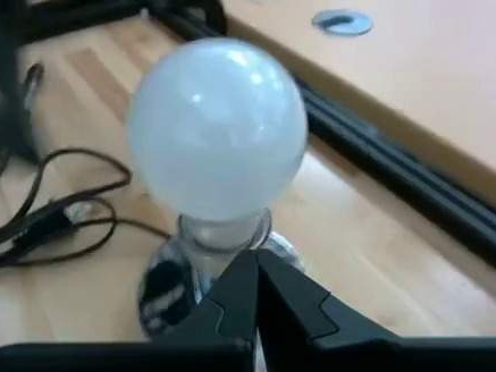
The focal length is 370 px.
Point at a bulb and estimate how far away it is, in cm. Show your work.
Pixel: (217, 119)
Edge pixels: (217, 39), (217, 220)
Size in pixels = 220 - 39 = 181 px
Actual size ≈ 6.3 cm
Depth = focal length × actual size / size in pixels = 370 × 6.3 / 181 = 12.9 cm
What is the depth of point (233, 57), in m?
0.123
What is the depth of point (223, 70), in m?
0.120
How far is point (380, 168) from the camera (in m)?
0.278
